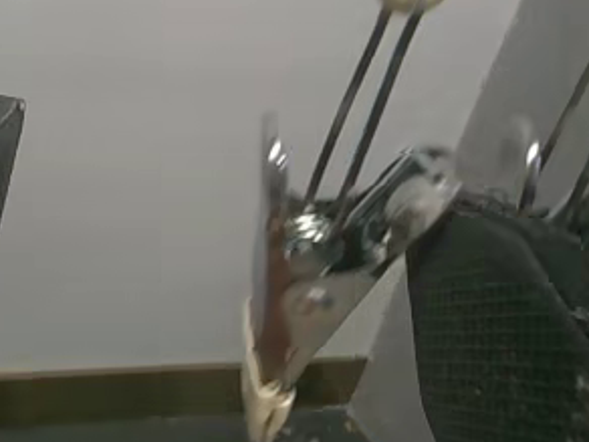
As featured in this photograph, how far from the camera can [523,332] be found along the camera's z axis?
0.270 feet

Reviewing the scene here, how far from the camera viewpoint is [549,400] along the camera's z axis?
78 millimetres

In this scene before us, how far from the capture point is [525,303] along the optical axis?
0.08 meters

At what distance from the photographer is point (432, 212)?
0.10m

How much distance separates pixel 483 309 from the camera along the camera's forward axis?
0.09 m

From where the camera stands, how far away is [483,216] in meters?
0.09
